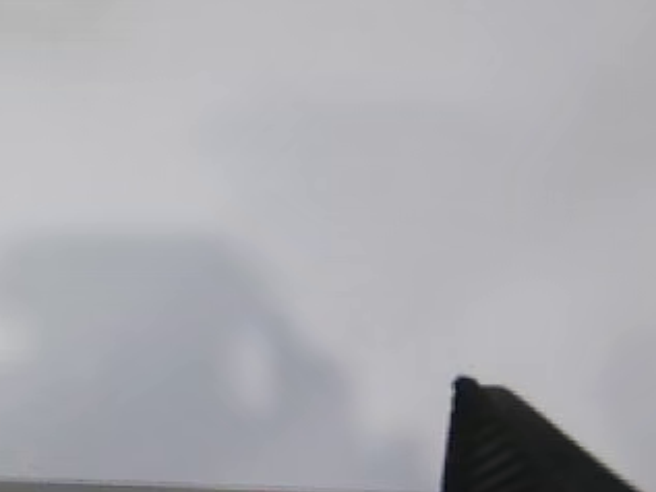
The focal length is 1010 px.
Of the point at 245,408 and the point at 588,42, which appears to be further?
the point at 588,42

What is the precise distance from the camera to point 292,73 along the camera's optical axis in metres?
0.442

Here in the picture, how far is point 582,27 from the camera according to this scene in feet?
1.603

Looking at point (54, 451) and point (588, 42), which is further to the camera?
point (588, 42)

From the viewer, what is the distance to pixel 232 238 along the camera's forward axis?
0.388 m

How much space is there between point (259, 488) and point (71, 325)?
8.8 centimetres

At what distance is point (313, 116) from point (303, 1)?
0.069 metres

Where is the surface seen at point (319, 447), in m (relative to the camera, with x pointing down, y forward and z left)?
(0.069, 0.347, 0.003)

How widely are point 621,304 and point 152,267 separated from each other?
17.9 cm

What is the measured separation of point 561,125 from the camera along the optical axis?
1.484 ft

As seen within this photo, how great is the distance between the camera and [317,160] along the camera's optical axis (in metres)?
0.417

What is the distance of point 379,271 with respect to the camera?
39.2 cm

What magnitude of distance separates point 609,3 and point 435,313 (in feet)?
0.667

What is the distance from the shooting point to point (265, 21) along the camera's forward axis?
456mm

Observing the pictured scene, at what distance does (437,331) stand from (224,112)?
0.417 feet

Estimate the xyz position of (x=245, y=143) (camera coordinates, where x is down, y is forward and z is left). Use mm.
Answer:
(-42, 415, 34)

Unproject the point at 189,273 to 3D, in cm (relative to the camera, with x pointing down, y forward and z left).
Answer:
(1.0, 37.6, 5.2)

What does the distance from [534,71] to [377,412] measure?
18.9cm

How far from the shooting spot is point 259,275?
38.1 centimetres

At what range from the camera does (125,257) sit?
1.228 ft
